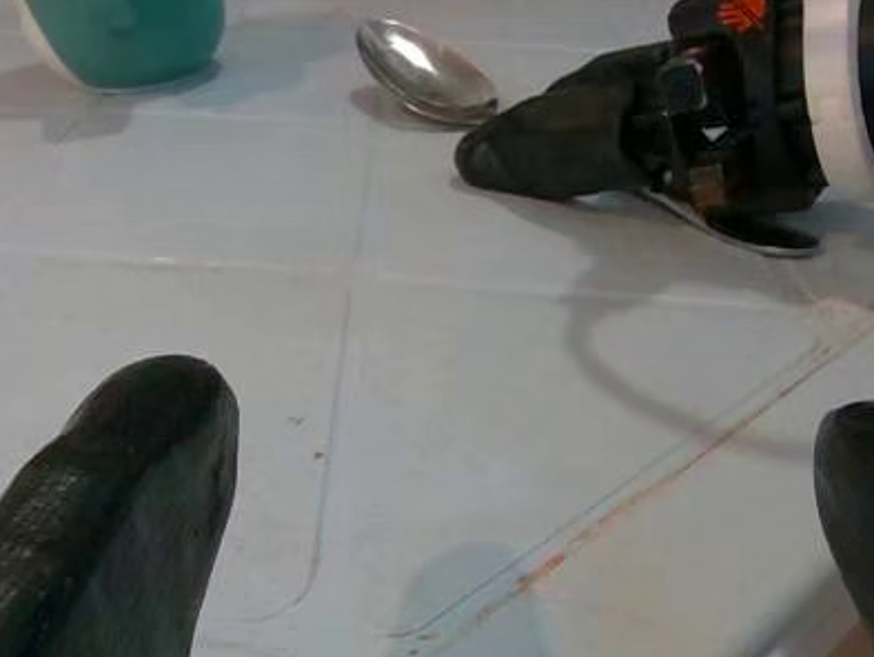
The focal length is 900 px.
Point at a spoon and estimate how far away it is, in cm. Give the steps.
Pixel: (420, 69)
Opposite edges: (408, 106), (440, 43)
Span in the image = √((440 - 408)² + (106 - 43)²) = 71 px
True span ≈ 2.6 cm
Distance = focal length × true span / span in the image = 900 × 2.6 / 71 = 33.0 cm
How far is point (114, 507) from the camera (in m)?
0.069
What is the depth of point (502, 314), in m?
0.223
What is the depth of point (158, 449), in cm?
7.8
